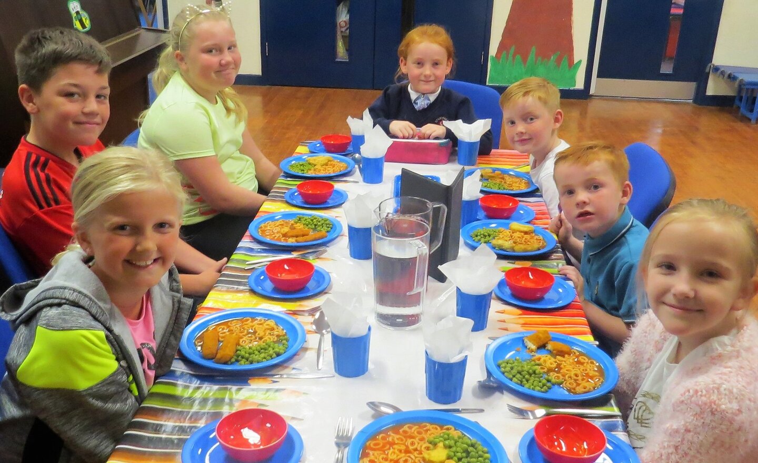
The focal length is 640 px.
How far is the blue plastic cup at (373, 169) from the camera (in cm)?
209.4
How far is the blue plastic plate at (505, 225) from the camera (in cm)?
172.4
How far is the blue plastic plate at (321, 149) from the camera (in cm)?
248.6
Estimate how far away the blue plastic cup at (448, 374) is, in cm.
106.0
